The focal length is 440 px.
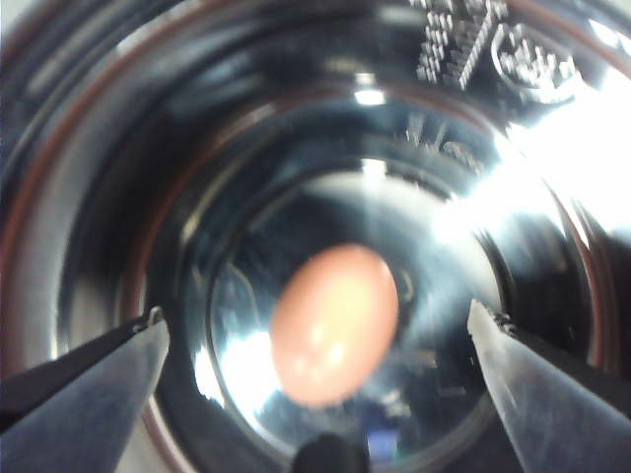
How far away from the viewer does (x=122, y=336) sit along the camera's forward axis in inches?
4.25

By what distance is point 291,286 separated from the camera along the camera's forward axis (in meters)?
0.16

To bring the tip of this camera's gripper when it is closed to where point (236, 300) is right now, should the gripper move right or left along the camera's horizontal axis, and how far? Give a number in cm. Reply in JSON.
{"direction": "left", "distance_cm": 3.8}

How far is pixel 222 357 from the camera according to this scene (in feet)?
0.63

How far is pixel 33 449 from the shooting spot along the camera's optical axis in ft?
0.25

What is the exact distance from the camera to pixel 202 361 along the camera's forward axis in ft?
0.62

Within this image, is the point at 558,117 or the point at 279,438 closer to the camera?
the point at 558,117

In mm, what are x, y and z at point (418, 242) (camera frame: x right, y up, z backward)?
(43, -4, -202)

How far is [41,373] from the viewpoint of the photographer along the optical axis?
0.293 feet

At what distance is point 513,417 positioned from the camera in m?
0.11

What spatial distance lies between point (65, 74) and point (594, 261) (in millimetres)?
174

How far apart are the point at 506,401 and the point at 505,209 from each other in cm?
8.7

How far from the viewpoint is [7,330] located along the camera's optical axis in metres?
0.12

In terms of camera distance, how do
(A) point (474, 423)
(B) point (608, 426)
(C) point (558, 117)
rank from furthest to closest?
(A) point (474, 423), (C) point (558, 117), (B) point (608, 426)

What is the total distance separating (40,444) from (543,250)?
16.7cm

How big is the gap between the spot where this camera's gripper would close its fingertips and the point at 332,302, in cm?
1.2

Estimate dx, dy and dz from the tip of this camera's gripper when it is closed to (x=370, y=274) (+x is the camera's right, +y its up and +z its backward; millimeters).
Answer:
(16, 13, -16)

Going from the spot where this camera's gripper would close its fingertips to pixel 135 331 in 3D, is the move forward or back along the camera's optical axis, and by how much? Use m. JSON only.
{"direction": "back", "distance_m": 0.023}

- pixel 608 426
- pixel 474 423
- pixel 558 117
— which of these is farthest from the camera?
pixel 474 423

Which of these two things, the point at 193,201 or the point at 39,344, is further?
the point at 193,201

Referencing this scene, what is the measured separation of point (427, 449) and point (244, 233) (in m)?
0.12

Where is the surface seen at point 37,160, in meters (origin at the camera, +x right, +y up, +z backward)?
(-0.078, 0.020, -0.121)

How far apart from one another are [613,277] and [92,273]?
0.17m

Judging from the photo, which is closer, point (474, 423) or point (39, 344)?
point (39, 344)

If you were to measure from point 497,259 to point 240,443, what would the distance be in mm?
133

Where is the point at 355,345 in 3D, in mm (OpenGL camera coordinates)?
(10, -35, -141)

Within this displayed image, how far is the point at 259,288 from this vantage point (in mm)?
198
